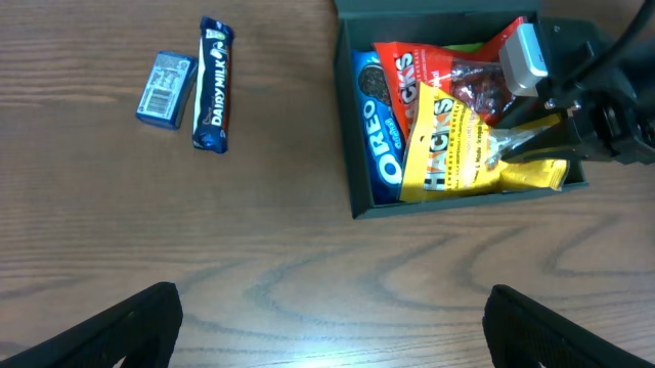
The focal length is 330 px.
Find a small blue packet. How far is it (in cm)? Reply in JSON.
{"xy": [167, 91], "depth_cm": 33.6}
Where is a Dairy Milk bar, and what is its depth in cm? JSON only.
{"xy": [213, 84], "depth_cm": 33.9}
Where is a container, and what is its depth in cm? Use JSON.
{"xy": [355, 153], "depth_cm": 31.0}
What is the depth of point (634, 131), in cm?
20.6
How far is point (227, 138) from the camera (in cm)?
35.5
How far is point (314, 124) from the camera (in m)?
0.366
